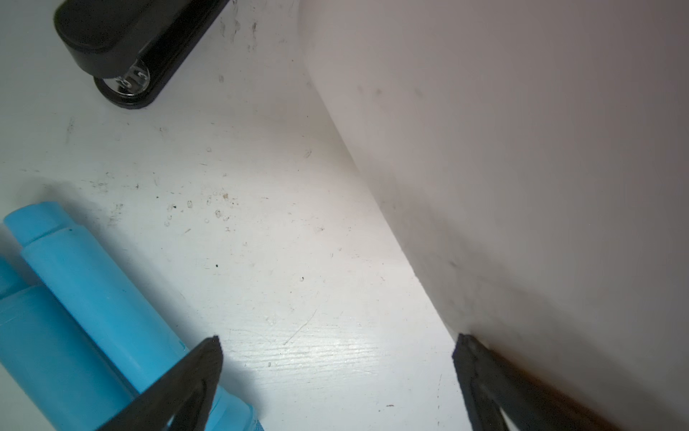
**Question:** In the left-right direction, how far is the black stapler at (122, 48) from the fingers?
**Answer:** 12.6 centimeters to the left.

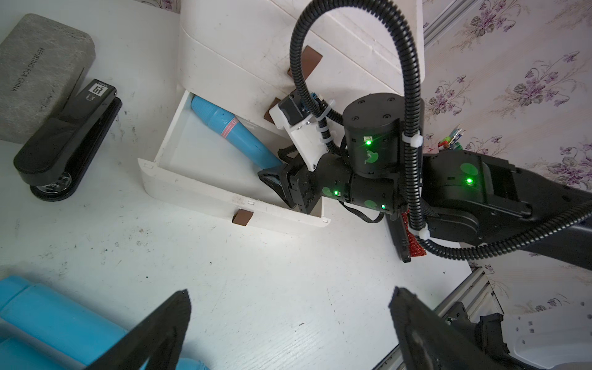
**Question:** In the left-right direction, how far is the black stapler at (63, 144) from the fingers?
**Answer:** 24.2 centimeters to the left.

